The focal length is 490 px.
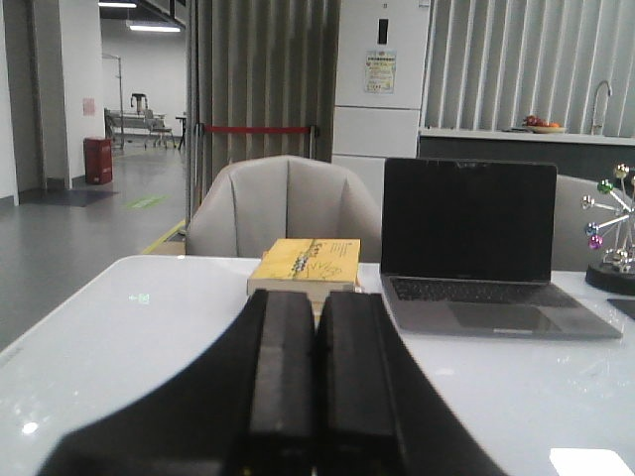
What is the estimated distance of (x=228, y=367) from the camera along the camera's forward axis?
0.084 meters

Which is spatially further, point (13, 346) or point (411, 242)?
point (411, 242)

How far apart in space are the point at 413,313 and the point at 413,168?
26.5cm

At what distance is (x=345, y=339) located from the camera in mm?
94

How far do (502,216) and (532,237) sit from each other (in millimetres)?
64

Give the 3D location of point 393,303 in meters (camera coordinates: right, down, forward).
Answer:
(0.111, 0.130, 0.721)

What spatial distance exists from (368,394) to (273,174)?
1.143 meters

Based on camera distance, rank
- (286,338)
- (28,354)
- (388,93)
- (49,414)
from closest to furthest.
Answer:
1. (286,338)
2. (49,414)
3. (28,354)
4. (388,93)

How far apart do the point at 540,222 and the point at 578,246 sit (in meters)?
0.313

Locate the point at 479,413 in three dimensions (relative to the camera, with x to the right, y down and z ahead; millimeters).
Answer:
(159, 195, 484)

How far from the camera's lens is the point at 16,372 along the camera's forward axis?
20.34 inches

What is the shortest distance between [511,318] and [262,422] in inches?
27.06

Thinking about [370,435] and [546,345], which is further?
[546,345]

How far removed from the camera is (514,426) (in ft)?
1.526

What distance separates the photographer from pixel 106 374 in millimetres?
522

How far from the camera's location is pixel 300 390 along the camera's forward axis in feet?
0.264

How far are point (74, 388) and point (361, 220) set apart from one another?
74.8 centimetres

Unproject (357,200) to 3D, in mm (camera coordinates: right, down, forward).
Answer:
(94, -36, 1161)

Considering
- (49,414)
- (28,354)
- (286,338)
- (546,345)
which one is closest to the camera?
(286,338)

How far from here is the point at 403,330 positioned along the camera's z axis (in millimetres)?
652

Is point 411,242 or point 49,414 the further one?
point 411,242

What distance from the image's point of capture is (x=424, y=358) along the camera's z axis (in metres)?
0.584

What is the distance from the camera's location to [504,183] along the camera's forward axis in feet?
2.755
